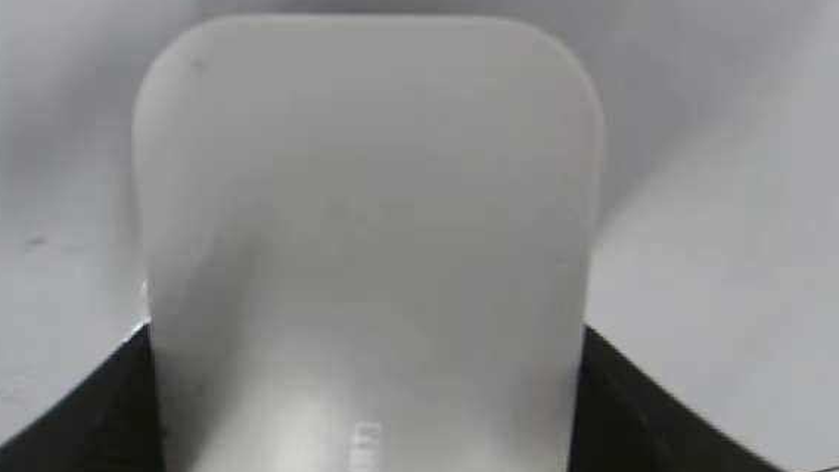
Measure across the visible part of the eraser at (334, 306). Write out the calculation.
Physical size ≈ 6.0 cm
Edge pixels: (149, 306), (583, 306)
Size in the image = 583 − 149 = 434 px
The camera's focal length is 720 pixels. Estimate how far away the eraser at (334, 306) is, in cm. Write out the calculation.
Depth = focal length × physical size ÷ size in the image = 720 × 6.0 ÷ 434 = 10.0 cm
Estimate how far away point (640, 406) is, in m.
0.091
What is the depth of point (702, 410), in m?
0.166
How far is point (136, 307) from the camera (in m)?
0.151
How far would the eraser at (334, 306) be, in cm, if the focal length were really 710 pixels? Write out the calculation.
Depth = focal length × physical size ÷ size in the image = 710 × 6.0 ÷ 434 = 9.8 cm
